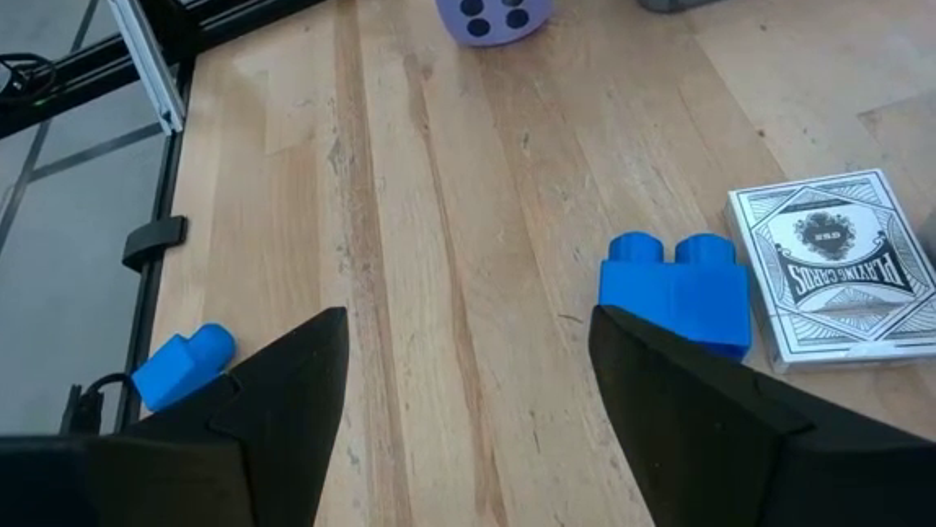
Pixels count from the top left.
Q1. if the hand moves 2 inches straight ahead, does it still fall short of the white packet at (829, 263)
(Y/N)
A1. Y

Q2. Measured only along the gripper's pointing direction, how far away from the fingertips is the blue brick at (677, 286), in inches?
A2. 4.9

Q3. The white packet at (829, 263), left or right of the fingertips, and how much, in inches?
A3. right by 7.0

Q4. Hey, is the hand aimed at the blue brick at (677, 286) to within about 1.9 inches? (Y/N)
A4. N

